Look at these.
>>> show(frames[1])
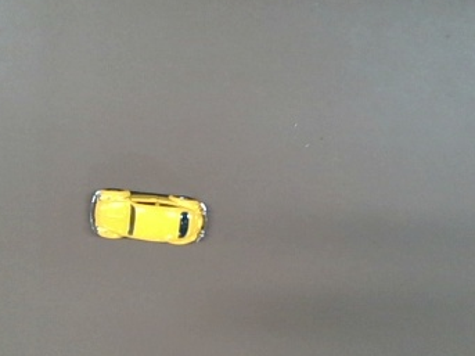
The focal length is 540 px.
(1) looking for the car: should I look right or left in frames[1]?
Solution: left
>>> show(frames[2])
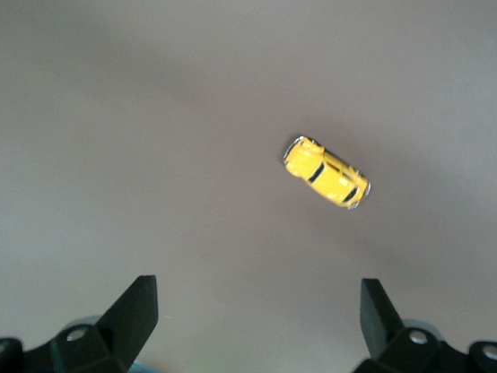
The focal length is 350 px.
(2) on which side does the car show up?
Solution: right
